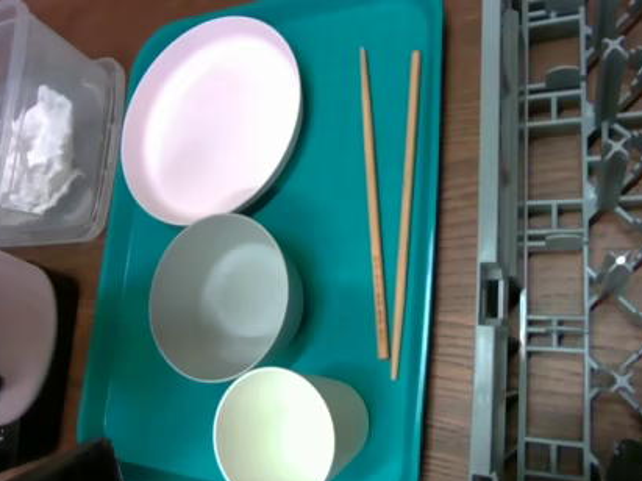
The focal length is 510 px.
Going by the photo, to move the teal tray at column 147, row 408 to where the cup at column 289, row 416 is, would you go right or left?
Right.
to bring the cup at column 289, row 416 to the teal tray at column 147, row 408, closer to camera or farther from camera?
Farther.
